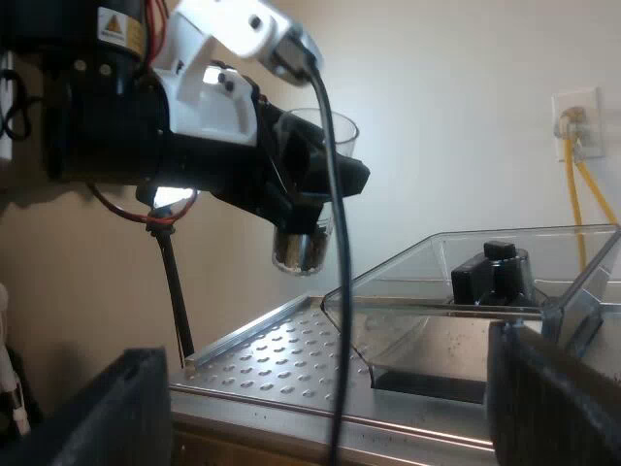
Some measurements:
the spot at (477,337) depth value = 30 centimetres
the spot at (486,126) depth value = 106 centimetres
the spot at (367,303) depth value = 33 centimetres
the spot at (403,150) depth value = 116 centimetres
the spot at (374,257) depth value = 126 centimetres
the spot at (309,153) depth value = 33 centimetres
